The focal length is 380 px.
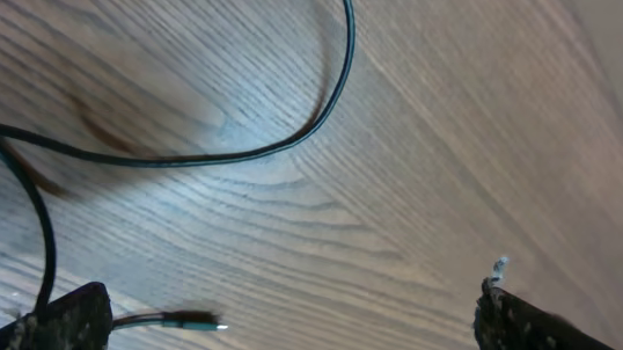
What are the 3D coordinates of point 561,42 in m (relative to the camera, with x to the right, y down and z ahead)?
(0.215, -0.115, 0.330)

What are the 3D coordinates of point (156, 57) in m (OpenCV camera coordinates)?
(-0.083, -0.063, 0.196)

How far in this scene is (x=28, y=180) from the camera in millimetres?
183

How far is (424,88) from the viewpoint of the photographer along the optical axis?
0.280 meters

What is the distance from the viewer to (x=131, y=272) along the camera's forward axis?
219 mm

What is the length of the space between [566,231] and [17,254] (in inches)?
19.04

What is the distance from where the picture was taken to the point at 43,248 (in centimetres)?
19.5

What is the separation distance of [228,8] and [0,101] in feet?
0.401

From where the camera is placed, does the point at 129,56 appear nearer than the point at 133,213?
Yes

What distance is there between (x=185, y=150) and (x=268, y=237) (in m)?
0.081

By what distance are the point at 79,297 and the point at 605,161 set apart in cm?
49.2

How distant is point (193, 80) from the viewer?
0.680ft

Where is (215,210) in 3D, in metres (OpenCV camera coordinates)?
(-0.060, 0.022, 0.232)

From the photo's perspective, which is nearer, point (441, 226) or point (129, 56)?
point (129, 56)

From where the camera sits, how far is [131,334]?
229 millimetres

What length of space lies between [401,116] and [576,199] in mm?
259

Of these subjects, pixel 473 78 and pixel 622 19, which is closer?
pixel 473 78

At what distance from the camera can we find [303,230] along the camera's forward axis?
0.872 ft

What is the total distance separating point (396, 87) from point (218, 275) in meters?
0.178

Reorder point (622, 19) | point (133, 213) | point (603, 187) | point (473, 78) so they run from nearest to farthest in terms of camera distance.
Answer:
point (133, 213)
point (473, 78)
point (622, 19)
point (603, 187)

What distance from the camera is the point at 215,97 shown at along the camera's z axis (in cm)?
21.5

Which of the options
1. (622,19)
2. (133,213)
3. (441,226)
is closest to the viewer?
(133,213)

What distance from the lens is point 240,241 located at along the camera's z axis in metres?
0.246
